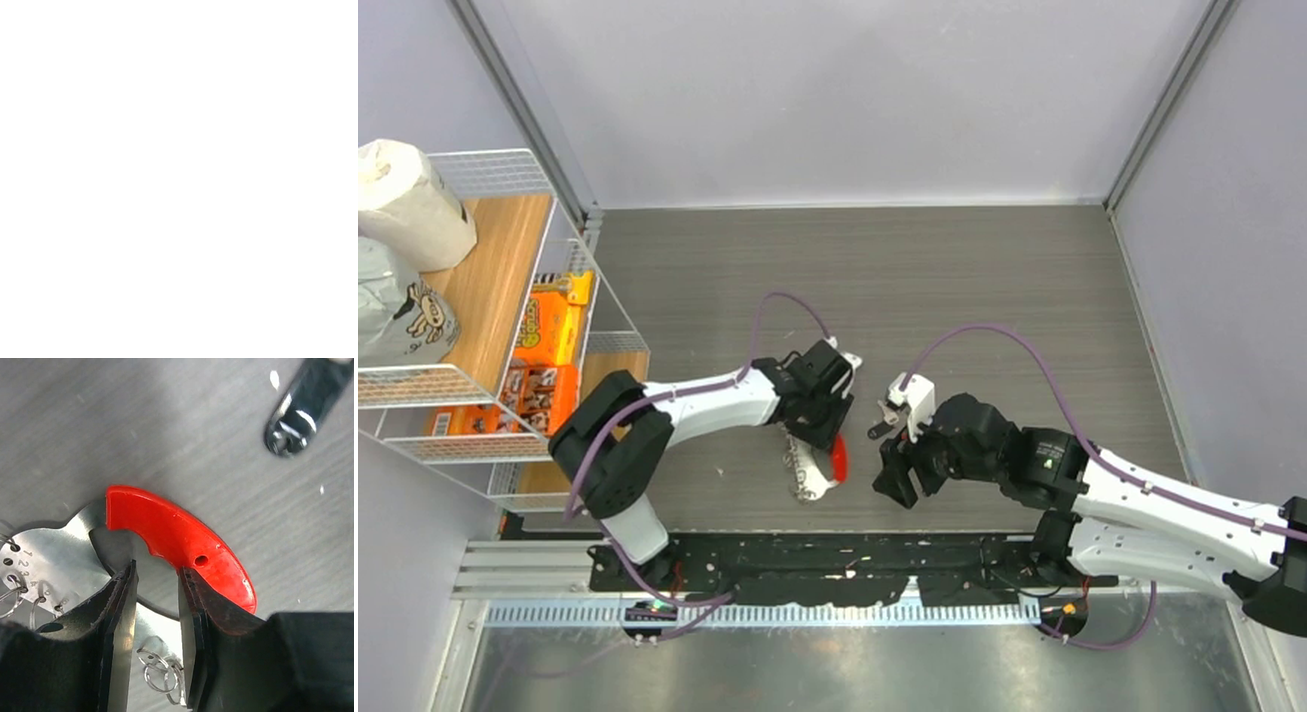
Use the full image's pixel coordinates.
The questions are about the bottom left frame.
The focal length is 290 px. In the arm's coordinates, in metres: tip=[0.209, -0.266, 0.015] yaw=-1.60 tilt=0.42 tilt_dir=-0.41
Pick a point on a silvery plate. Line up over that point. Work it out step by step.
Silvery plate: at (57, 565)
Where the gripper would land: (156, 567)
Error right in the picture ≈ -0.049 m
Error up in the picture ≈ 0.008 m
Picture right, in the arm's axes = (cos(yaw), sin(yaw)) = (cos(-1.60), sin(-1.60)) = (-0.029, -1.000)
Picture up, in the arm's axes = (-sin(yaw), cos(yaw)) = (1.000, -0.029)
Move = error right × picture right + error up × picture up = -0.049 × (-0.029, -1.000) + 0.008 × (1.000, -0.029) = (0.009, 0.049) m
New position = tip + move = (0.209, -0.266) + (0.009, 0.049) = (0.218, -0.217) m
Length of the move = √(0.009² + 0.049²) = 0.050 m
Already lined up (within 0.02 m)? 0.050 ≥ 0.02, so no
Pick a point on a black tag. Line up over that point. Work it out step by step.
Black tag: at (300, 406)
Where the gripper would land: (156, 567)
Error right in the picture ≈ 0.061 m
Error up in the picture ≈ 0.078 m
Picture right, in the arm's axes = (cos(yaw), sin(yaw)) = (cos(-1.60), sin(-1.60)) = (-0.029, -1.000)
Picture up, in the arm's axes = (-sin(yaw), cos(yaw)) = (1.000, -0.029)
Move = error right × picture right + error up × picture up = 0.061 × (-0.029, -1.000) + 0.078 × (1.000, -0.029) = (0.076, -0.063) m
New position = tip + move = (0.209, -0.266) + (0.076, -0.063) = (0.285, -0.329) m
Length of the move = √(0.076² + (-0.063)²) = 0.099 m
Already lined up (within 0.02 m)? 0.099 ≥ 0.02, so no
